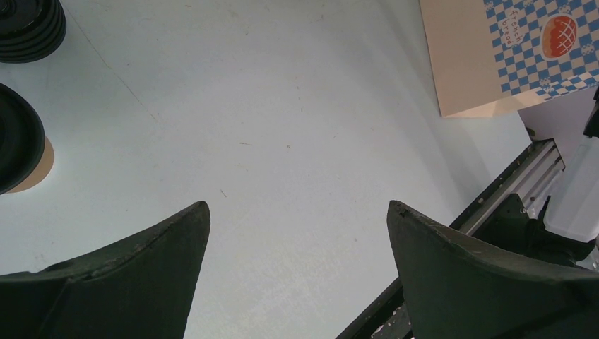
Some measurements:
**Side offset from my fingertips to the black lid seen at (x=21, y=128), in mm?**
My estimate is 191 mm to the left.

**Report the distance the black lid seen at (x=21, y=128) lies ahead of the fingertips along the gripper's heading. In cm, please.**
Estimated 7.4 cm.

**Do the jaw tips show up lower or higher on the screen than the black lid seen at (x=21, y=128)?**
In the picture, the jaw tips appear lower than the black lid seen at (x=21, y=128).

